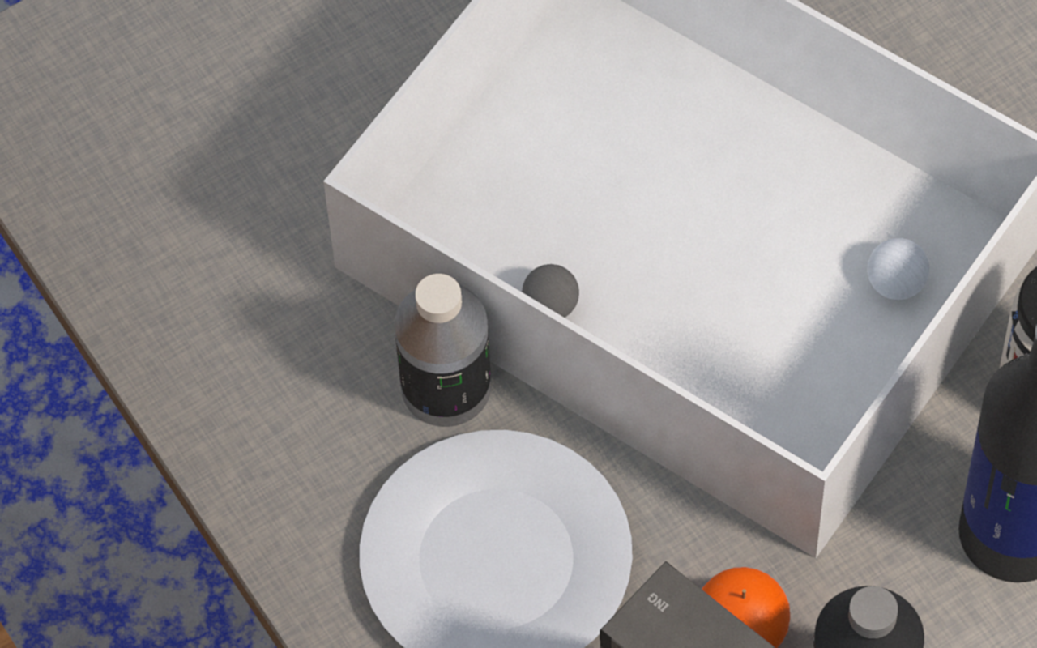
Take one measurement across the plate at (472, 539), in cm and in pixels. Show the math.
Physical size: about 18.2 cm
Edges: (360, 539), (631, 539)
Size in pixels = 631 - 360 = 271 px
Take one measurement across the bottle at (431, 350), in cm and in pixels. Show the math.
Physical size: about 6.1 cm
Edges: (397, 353), (488, 346)
Size in pixels = sqrt((488 - 397)^2 + (353 - 346)^2) = 91 px
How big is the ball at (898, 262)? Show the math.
Physical size: about 4.2 cm
Edges: (898, 238), (898, 299)
Size in pixels = 299 - 238 = 61 px
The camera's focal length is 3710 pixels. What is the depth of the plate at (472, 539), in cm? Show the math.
Distance from the camera = focal length * physical size / size in pixels = 3710 * 18.2 / 271 = 249.2 cm
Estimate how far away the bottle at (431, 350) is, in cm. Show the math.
Distance from the camera = focal length * physical size / size in pixels = 3710 * 6.1 / 91 = 248.7 cm
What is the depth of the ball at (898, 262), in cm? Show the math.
Distance from the camera = focal length * physical size / size in pixels = 3710 * 4.2 / 61 = 255.4 cm
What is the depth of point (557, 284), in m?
2.549
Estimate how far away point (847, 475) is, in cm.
244.0
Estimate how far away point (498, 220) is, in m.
2.618
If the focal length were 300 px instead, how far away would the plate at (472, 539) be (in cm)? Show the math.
Distance from the camera = focal length * physical size / size in pixels = 300 * 18.2 / 271 = 20.1 cm
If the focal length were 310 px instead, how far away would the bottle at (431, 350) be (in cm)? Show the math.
Distance from the camera = focal length * physical size / size in pixels = 310 * 6.1 / 91 = 20.8 cm
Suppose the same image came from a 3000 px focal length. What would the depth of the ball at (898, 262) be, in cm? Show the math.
Distance from the camera = focal length * physical size / size in pixels = 3000 * 4.2 / 61 = 206.6 cm
